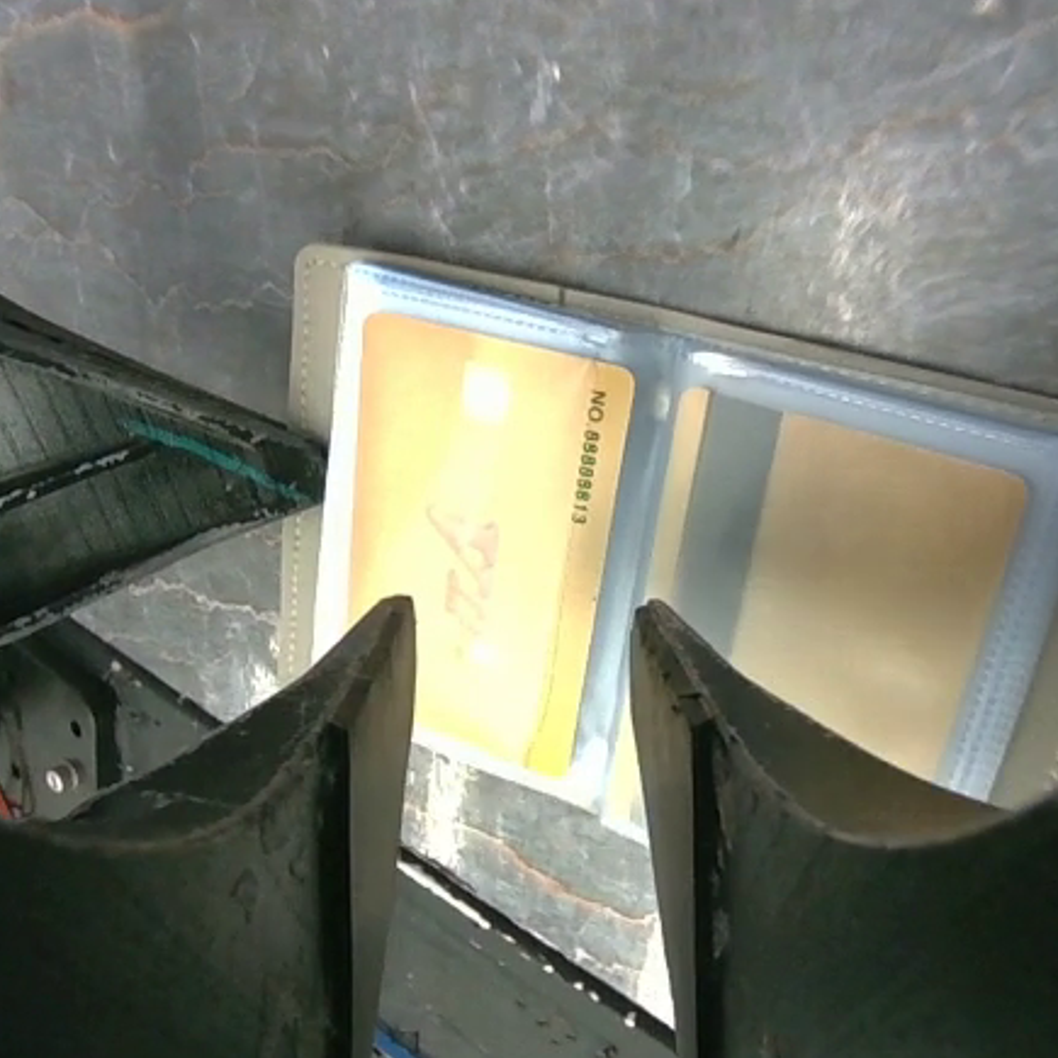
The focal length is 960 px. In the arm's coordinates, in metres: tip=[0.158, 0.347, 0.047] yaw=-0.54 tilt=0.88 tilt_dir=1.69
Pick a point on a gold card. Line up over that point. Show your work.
Gold card: pixel (492, 436)
Where the gripper would land: (613, 580)
Gap right in the image ≈ -0.023 m
Gap up in the image ≈ 0.025 m
Image right, in the arm's axes = (cos(yaw), sin(yaw)) = (cos(-0.54), sin(-0.54)) = (0.858, -0.514)
Image up, in the arm's axes = (-sin(yaw), cos(yaw)) = (0.514, 0.858)
Move = gap right · image right + gap up · image up = -0.023 · (0.858, -0.514) + 0.025 · (0.514, 0.858) = (-0.007, 0.033) m
Goal = tip + move = (0.158, 0.347) + (-0.007, 0.033) = (0.151, 0.380) m
Distance to move = √((-0.007)² + 0.033²) = 0.034 m
Already lined up (within 0.02 m)? 0.034 ≥ 0.02, so no
